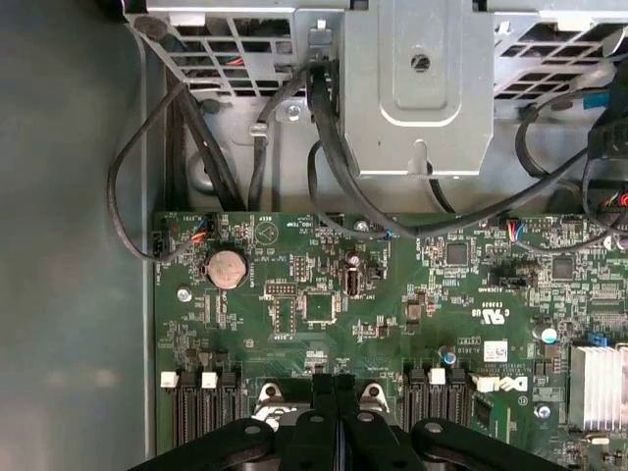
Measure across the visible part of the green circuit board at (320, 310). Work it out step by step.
Physical size ~ 22.7 cm
Opposite edges: (155, 285), (568, 349)
Apparent size = sqrt((568 - 155)**2 + (349 - 285)**2) = 418 px
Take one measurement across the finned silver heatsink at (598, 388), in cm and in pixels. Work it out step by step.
Physical size ~ 4.3 cm
Opposite edges: (598, 347), (598, 430)
Apparent size = 430 - 347 = 83 px
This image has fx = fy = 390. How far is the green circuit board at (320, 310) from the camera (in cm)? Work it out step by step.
Distance from the camera = focal length * physical size / apparent size = 390 * 22.7 / 418 = 21.2 cm
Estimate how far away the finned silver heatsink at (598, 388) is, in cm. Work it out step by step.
Distance from the camera = focal length * physical size / apparent size = 390 * 4.3 / 83 = 20.2 cm
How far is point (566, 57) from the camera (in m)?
0.159
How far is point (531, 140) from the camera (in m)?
0.221
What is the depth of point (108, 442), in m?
0.166
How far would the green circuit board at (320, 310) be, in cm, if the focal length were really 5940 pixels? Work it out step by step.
Distance from the camera = focal length * physical size / apparent size = 5940 * 22.7 / 418 = 322.6 cm
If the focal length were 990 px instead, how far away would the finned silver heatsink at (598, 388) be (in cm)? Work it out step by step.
Distance from the camera = focal length * physical size / apparent size = 990 * 4.3 / 83 = 51.3 cm
